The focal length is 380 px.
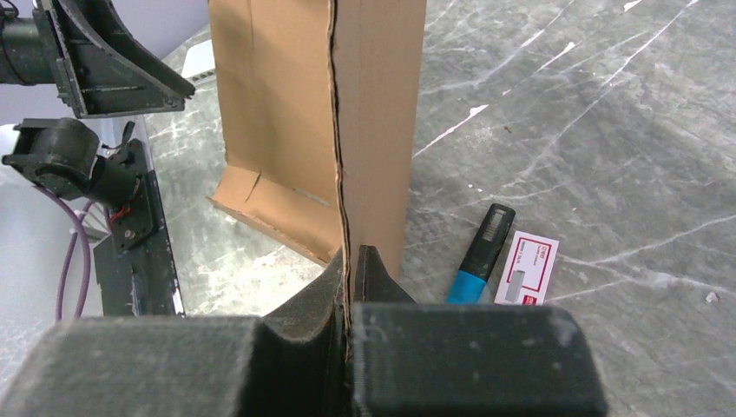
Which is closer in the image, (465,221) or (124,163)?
(465,221)

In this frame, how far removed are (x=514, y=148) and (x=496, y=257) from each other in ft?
0.39

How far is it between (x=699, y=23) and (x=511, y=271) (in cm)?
31.0

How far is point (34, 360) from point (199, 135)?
0.61 m

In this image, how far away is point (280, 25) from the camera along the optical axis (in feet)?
1.21

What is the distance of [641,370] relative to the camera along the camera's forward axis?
0.919 feet

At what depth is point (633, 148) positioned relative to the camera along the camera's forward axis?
1.123 feet

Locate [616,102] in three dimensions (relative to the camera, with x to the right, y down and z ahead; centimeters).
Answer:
(23.6, -10.1, 36.4)

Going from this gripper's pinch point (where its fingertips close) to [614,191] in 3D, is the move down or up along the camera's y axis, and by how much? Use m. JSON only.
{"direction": "up", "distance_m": 0.032}

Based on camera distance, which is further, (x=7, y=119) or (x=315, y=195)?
(x=7, y=119)

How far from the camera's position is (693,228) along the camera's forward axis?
30.2 centimetres

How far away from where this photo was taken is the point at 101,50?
326 mm

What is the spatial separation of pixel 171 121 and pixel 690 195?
2.247 feet

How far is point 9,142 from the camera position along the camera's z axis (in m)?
0.44

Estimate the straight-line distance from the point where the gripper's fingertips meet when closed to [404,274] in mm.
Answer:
234

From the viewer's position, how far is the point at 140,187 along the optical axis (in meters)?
0.56

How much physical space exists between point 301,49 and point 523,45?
25.0 centimetres

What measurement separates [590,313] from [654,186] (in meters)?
0.13

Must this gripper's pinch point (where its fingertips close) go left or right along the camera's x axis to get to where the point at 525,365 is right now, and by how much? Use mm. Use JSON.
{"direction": "right", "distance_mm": 18}

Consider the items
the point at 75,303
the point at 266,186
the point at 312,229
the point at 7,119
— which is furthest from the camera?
the point at 7,119

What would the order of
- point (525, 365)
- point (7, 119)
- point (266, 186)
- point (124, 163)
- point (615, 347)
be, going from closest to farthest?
point (525, 365) → point (615, 347) → point (266, 186) → point (124, 163) → point (7, 119)

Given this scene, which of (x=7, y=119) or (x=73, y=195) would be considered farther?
(x=7, y=119)

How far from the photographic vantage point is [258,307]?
0.42m

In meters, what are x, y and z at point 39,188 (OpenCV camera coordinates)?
(-0.431, -0.023, 0.478)

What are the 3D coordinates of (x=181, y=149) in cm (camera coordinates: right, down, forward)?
(-29.8, -8.8, 57.8)

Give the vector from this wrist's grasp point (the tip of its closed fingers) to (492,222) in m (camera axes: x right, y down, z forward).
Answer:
(0.115, -0.004, 0.201)

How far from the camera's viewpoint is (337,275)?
0.11 meters
